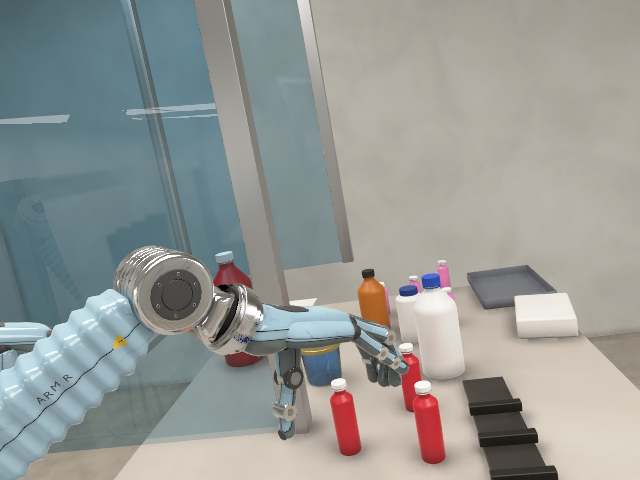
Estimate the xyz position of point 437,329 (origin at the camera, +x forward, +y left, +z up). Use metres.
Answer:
(1.047, -0.243, -0.185)

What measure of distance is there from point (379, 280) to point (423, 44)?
54.77 inches

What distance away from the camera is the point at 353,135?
2.98 metres

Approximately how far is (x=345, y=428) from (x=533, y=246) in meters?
2.45

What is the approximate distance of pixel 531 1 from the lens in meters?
2.72

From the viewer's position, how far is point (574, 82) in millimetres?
2770

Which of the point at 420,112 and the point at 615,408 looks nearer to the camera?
the point at 615,408

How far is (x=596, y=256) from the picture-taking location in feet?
9.63

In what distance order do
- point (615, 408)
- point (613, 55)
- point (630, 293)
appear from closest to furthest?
point (615, 408)
point (613, 55)
point (630, 293)

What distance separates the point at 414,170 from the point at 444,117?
34.0 cm

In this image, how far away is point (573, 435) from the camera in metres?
0.82

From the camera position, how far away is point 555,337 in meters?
1.18

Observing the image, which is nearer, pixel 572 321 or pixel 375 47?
pixel 572 321

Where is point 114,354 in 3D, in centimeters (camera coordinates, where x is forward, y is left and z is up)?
(38.1, 15.5, -8.6)

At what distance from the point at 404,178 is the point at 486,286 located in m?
1.46

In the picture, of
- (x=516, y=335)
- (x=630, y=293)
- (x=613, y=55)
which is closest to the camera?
(x=516, y=335)

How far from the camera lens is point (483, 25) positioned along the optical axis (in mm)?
2772

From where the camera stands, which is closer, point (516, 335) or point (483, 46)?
point (516, 335)

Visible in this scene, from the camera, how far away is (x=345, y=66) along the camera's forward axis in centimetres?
290.5

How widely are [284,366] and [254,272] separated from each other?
0.41 meters

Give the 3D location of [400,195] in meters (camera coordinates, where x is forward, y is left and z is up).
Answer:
(3.008, -0.478, 0.264)

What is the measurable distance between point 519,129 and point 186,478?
2.60 metres

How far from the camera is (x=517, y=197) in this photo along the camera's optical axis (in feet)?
9.60
